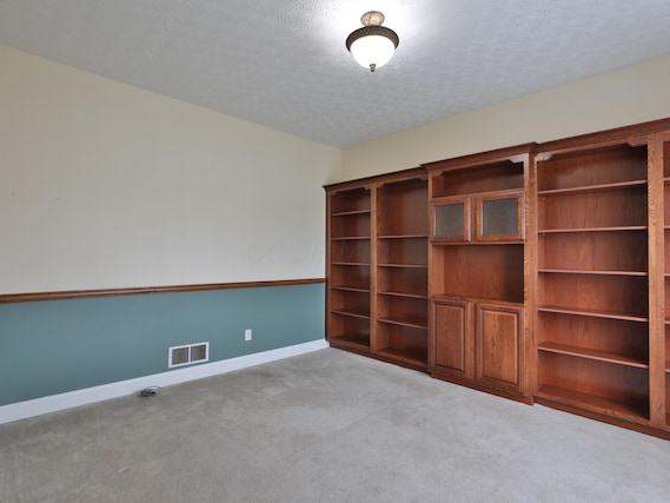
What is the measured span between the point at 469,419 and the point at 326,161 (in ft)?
11.2

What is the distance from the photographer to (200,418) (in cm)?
265

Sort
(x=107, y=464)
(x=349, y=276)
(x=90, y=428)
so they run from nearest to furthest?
(x=107, y=464) → (x=90, y=428) → (x=349, y=276)

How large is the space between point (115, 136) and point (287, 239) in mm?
2040

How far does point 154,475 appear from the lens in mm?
1977

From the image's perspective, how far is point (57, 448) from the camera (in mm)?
2202

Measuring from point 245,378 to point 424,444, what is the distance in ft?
6.02

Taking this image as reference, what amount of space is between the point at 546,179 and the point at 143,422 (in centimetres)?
373

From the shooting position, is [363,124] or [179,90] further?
[363,124]

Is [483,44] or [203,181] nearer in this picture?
[483,44]

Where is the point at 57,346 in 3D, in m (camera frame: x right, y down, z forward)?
(-2.14, 0.73, 2.74)

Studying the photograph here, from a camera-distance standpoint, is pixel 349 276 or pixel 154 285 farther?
pixel 349 276

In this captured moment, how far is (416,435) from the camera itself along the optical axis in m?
2.49

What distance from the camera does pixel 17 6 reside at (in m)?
2.10

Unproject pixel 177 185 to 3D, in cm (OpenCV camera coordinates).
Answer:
(-149, -62, 340)

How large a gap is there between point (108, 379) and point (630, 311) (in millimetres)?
4156

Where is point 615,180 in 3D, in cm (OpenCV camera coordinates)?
(216, -55, 292)

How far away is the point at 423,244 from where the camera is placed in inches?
164

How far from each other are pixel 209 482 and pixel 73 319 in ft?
5.83

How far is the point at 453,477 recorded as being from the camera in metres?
2.04

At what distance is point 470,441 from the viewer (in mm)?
2430

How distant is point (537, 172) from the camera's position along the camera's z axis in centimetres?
315

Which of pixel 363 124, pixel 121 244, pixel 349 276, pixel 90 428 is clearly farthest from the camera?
pixel 349 276
